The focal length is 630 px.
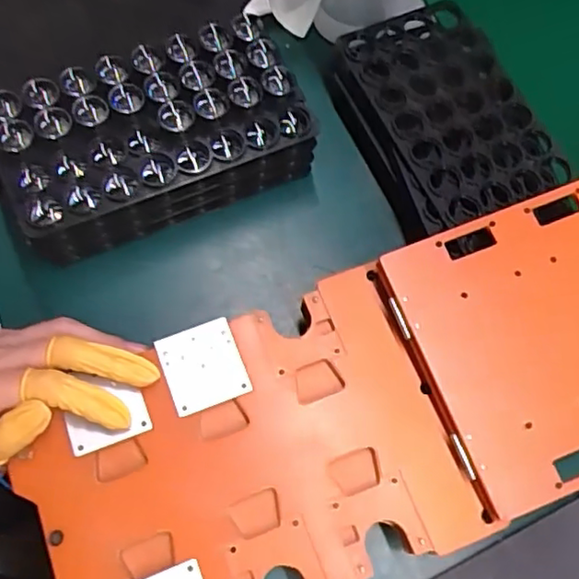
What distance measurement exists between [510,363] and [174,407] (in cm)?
19.4

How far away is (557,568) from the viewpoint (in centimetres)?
37.2

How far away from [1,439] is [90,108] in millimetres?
199

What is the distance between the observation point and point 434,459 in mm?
362

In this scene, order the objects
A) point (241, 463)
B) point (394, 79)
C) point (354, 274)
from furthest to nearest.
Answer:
1. point (394, 79)
2. point (354, 274)
3. point (241, 463)

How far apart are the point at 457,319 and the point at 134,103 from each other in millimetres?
237

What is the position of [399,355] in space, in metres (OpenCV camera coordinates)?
(0.066, 0.040, 0.381)

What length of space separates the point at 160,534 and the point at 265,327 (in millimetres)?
129

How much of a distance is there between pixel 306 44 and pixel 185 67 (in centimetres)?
13.4

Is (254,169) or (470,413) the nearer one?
(470,413)

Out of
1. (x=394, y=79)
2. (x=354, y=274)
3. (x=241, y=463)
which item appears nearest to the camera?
(x=241, y=463)

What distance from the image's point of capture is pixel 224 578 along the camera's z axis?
332mm

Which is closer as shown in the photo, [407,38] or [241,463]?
[241,463]

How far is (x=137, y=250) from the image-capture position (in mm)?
422

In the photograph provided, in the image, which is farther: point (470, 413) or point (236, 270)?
point (236, 270)

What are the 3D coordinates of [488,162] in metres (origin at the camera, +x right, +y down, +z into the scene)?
(0.133, -0.085, 0.423)

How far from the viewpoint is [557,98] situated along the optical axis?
53.72 inches

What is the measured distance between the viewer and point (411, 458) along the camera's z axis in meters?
0.361

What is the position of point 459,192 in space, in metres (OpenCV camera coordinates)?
(0.112, -0.064, 0.417)

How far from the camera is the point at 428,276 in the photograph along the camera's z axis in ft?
1.228

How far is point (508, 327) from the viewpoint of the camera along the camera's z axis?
0.370 meters

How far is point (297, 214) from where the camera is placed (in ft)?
1.487

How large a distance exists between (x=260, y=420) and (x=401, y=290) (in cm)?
11.2
